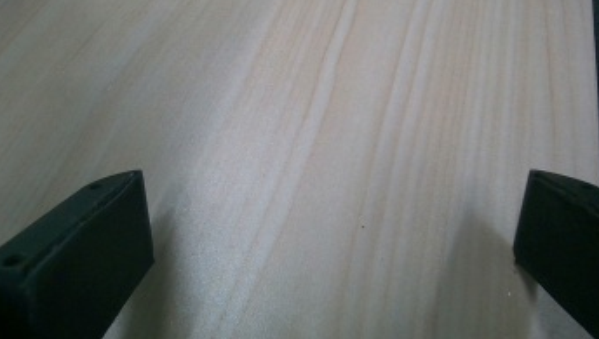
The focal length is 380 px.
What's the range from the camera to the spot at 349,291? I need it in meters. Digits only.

0.095

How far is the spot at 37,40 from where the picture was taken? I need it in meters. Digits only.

0.128

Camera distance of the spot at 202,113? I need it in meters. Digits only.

0.117

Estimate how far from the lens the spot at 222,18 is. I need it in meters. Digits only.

0.134

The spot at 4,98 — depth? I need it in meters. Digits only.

0.117

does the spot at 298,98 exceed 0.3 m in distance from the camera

no

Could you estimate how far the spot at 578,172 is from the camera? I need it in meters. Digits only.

0.111

